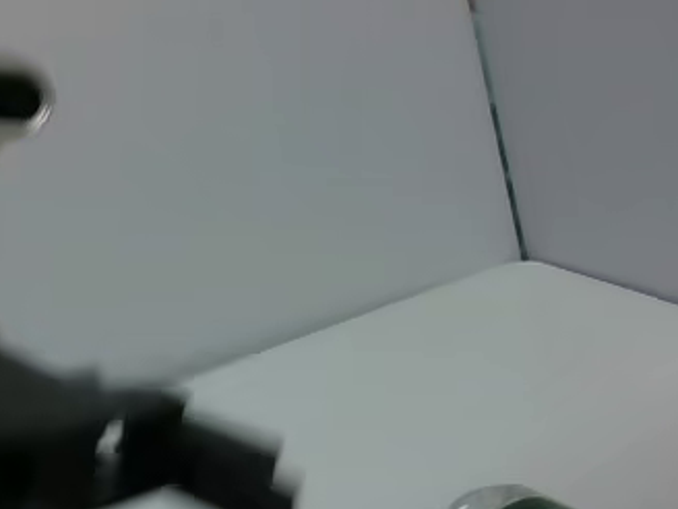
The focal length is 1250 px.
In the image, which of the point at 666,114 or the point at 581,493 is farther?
the point at 666,114

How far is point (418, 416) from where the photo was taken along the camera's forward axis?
0.703m

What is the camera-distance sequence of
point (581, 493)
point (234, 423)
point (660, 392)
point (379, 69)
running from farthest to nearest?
point (379, 69) → point (234, 423) → point (660, 392) → point (581, 493)

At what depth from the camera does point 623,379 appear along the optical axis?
0.688 m

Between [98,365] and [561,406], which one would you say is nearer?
[561,406]

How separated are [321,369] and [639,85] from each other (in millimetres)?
262

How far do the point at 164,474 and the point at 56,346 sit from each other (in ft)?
1.532

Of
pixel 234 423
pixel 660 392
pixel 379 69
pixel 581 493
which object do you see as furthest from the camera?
pixel 379 69

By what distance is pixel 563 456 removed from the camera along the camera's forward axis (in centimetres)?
61.8

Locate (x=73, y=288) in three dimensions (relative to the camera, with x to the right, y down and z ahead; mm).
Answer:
(-177, 23, 827)

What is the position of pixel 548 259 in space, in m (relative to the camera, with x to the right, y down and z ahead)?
(0.150, 0.004, 0.908)

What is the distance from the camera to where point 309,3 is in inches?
33.19

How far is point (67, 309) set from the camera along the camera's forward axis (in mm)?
828

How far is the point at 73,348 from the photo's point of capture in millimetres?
835

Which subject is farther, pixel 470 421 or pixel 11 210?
pixel 11 210

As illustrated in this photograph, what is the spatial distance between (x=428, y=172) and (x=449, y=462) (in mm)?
307

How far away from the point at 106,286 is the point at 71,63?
14.8cm

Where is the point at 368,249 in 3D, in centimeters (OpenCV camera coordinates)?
(2.1, -0.4, 89.4)

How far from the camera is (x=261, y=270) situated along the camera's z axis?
0.869 metres

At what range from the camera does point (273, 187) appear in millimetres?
860

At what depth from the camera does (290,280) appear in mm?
878

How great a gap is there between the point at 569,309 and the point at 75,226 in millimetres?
326

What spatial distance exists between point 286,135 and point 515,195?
0.594 ft
